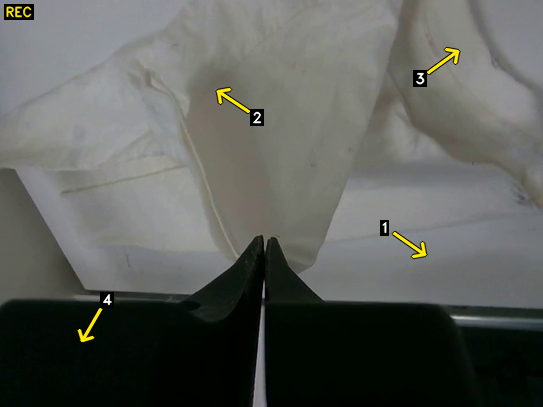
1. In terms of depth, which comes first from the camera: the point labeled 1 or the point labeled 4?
point labeled 4
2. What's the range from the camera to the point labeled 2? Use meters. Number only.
0.302
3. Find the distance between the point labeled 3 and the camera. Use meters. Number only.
0.199
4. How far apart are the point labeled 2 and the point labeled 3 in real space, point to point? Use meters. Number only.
0.193
